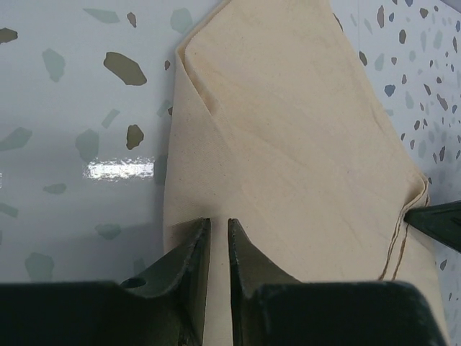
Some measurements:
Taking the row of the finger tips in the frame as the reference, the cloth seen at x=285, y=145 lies above it.
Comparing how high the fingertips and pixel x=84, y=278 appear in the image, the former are higher.
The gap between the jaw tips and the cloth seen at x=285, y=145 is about 72 millimetres.
